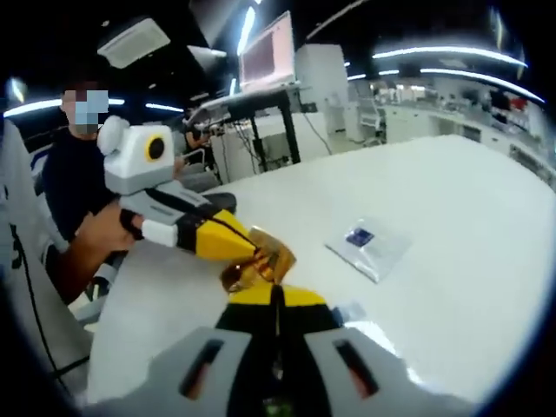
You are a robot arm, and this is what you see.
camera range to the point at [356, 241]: 0.16 meters.
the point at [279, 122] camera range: 1.66 meters.
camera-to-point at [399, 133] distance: 2.01 meters.
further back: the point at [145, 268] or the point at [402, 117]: The point at [402, 117].
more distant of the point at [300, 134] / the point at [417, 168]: The point at [300, 134].
